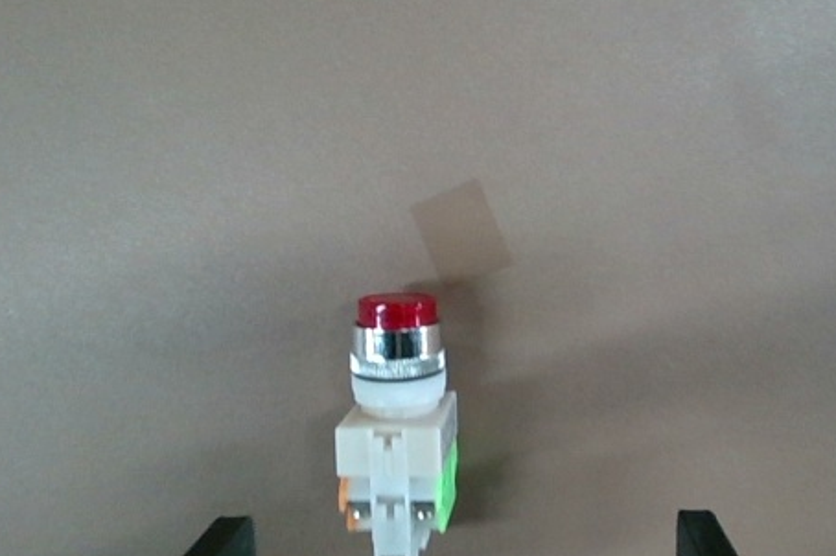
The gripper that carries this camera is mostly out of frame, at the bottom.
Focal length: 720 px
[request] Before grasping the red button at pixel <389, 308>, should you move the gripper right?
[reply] Nope.
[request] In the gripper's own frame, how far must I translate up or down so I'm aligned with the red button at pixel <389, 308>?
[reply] The up/down offset of the red button at pixel <389, 308> from the tool axis, in gripper coordinates, is 0.045 meters up.
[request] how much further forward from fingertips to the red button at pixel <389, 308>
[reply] Along the gripper's pointing direction, the red button at pixel <389, 308> lies ahead of the fingertips by 0.043 meters.
